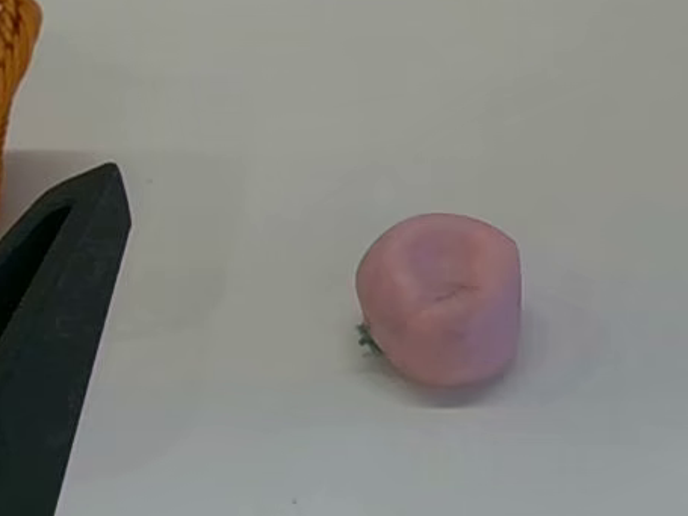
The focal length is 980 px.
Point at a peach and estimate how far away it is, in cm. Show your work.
Pixel: (437, 280)
Endpoints: (437, 214), (437, 386)
Size in pixels = 386 - 214 = 172 px
Real size ≈ 6.4 cm
Distance from the camera = focal length × real size / size in pixels = 980 × 6.4 / 172 = 36.5 cm
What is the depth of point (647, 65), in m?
0.549
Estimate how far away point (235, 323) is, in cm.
40.1
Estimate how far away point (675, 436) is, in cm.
34.8
